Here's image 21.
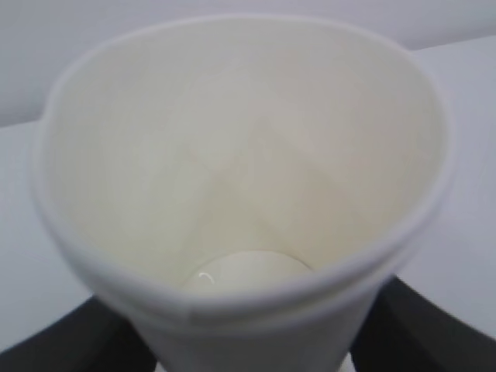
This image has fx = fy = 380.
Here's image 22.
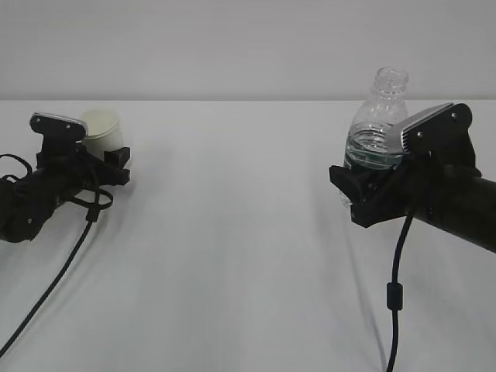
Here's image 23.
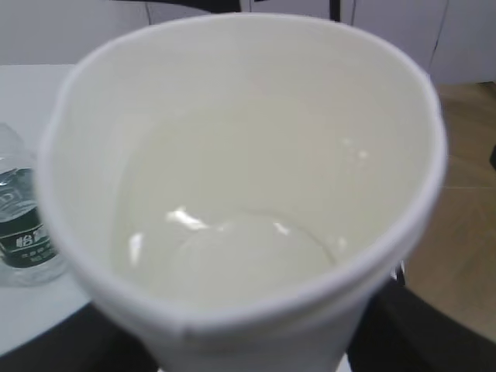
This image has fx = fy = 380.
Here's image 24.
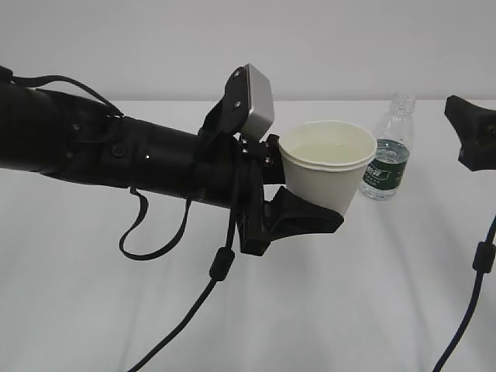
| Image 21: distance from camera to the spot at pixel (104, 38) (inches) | 11.4 |
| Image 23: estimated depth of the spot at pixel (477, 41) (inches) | 70.3 |
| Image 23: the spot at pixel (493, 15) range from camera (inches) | 67.4 |
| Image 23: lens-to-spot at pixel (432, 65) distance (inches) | 71.9 |
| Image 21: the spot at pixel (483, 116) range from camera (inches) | 10.2 |
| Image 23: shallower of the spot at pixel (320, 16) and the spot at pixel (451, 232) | spot at pixel (451, 232) |
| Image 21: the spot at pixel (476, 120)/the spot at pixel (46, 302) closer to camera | spot at pixel (46, 302) |
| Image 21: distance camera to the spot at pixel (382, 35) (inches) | 13.6 |
